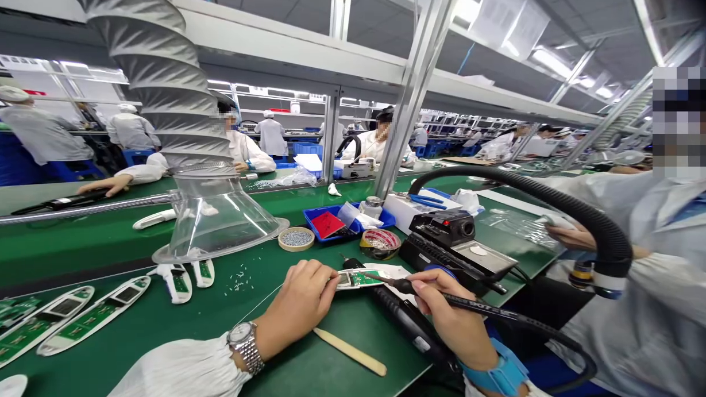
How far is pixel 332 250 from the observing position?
411 mm

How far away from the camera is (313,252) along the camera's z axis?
0.398 metres

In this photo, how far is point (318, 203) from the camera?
862mm

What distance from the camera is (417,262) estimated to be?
1.248 ft

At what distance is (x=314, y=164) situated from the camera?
982 millimetres

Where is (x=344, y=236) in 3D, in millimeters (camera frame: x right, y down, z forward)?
(-21, 113, 404)

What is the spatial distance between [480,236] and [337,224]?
0.458 metres

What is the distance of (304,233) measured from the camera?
43.6cm

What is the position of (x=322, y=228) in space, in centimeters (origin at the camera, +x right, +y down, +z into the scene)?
(-7.4, 9.4, 42.4)

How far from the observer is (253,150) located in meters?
0.966

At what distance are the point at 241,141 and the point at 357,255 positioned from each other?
1.018m

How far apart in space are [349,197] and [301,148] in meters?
2.767

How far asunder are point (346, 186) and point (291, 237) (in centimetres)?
59.7

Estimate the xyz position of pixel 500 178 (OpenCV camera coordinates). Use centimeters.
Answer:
(26.3, -4.8, 36.9)

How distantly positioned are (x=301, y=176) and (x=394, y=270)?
2.109 ft

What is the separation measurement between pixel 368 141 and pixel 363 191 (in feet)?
2.048

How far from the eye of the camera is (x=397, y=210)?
520 millimetres

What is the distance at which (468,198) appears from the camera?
1.878ft
